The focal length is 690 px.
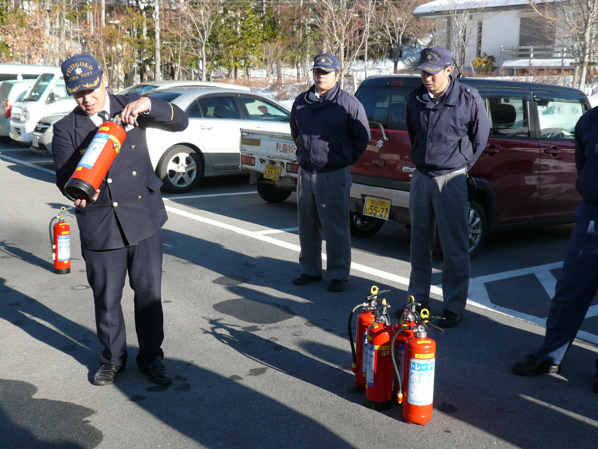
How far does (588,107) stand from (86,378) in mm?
6365

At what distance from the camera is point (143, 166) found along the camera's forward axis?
4116 mm

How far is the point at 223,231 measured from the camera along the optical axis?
839 centimetres

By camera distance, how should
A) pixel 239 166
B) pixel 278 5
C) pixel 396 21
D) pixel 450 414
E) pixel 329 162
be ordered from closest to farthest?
pixel 450 414 < pixel 329 162 < pixel 239 166 < pixel 396 21 < pixel 278 5

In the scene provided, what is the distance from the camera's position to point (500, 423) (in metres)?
3.85

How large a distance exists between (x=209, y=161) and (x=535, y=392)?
779 centimetres

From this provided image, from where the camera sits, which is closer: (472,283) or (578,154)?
(578,154)

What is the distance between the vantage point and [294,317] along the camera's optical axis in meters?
5.46

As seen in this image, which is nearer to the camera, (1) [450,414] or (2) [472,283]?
(1) [450,414]

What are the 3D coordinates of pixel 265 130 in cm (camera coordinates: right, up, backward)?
(-51, 141, -1030)

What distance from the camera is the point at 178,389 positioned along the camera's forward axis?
413 centimetres

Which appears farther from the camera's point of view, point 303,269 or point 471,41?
point 471,41

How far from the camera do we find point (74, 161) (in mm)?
3951

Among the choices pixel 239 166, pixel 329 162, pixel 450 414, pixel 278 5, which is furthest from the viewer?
pixel 278 5

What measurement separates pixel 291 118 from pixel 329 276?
150 cm

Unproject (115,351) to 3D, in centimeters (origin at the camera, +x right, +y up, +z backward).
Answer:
(-113, -77, -423)

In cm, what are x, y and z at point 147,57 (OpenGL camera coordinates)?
(-869, 960, -3870)

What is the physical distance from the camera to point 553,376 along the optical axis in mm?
4502

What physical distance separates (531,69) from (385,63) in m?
22.1

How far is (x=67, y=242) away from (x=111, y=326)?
2500 millimetres

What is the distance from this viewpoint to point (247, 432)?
3645 millimetres

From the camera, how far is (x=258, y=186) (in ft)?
33.1

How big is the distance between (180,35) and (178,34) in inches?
8.5
